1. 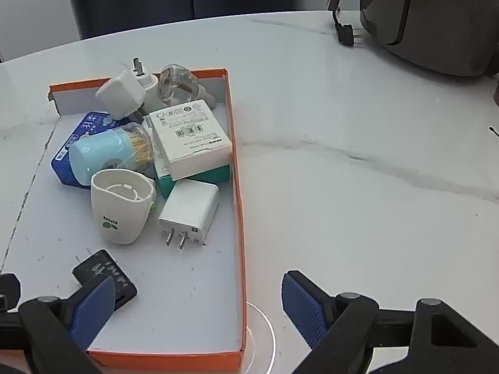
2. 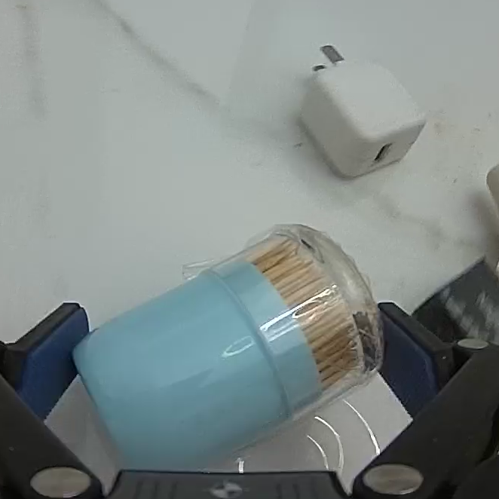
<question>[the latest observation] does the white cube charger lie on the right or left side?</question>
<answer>right</answer>
